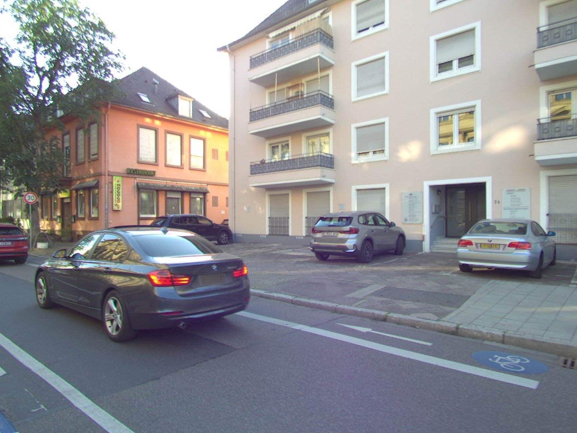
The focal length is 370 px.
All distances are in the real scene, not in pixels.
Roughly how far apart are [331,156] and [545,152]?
8.15 m

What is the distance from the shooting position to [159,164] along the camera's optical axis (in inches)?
981

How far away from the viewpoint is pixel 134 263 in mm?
4504

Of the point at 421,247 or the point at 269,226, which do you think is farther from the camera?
the point at 269,226

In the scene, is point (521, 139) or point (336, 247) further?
point (521, 139)

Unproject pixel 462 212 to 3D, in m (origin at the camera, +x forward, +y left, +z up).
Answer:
(15.57, -7.15, 0.16)

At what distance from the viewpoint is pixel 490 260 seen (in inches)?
343

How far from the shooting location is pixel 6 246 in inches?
481

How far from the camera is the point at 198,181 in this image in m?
27.5

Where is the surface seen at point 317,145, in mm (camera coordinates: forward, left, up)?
(17817, -1398, 3315)

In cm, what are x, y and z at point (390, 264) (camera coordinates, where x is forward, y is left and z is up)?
(1147, -313, -143)

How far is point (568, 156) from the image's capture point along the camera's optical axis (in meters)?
10.9

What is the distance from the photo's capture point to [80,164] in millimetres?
23574

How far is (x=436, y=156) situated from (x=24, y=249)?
15.3 m

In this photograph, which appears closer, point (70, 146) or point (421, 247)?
point (421, 247)

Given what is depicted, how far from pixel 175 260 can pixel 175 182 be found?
22.5 meters

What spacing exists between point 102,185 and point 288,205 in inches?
454

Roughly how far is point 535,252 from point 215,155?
23.9 meters

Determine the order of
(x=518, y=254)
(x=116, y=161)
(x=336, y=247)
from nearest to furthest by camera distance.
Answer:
(x=518, y=254)
(x=336, y=247)
(x=116, y=161)

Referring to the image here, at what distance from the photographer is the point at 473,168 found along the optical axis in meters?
13.5

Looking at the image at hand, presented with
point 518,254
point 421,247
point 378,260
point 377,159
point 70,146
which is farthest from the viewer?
point 70,146

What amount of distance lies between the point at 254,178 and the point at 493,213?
418 inches

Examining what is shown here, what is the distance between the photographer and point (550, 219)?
1213 cm
